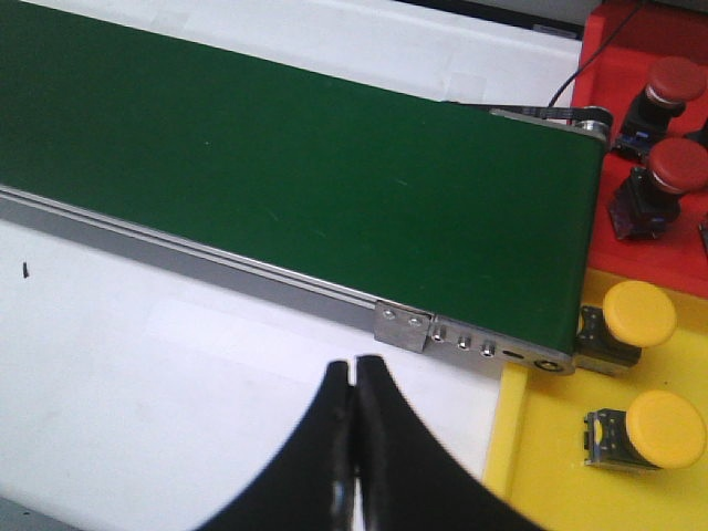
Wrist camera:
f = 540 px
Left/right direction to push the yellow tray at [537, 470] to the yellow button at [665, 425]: right.
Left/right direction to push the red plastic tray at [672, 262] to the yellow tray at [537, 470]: left.
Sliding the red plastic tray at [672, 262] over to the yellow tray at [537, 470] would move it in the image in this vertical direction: down.
